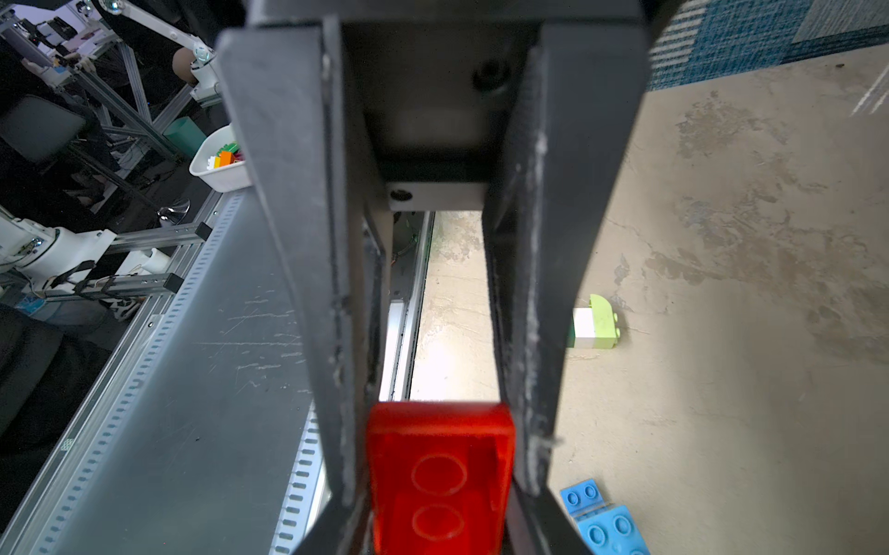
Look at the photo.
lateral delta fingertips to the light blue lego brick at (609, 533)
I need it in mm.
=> My estimate is 126 mm to the right.
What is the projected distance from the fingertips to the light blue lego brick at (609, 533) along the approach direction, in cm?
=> 6.7 cm forward.
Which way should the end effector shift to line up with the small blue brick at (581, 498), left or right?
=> I'd say right.
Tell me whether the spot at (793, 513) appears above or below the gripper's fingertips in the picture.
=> The spot at (793, 513) appears below the gripper's fingertips in the picture.
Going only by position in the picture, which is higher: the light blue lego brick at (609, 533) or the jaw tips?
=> In the picture, the jaw tips appear higher than the light blue lego brick at (609, 533).
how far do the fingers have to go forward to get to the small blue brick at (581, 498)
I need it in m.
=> It's 0.101 m.
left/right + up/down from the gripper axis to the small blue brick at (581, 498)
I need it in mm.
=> It's 123 mm to the right and 197 mm down in the gripper's frame.
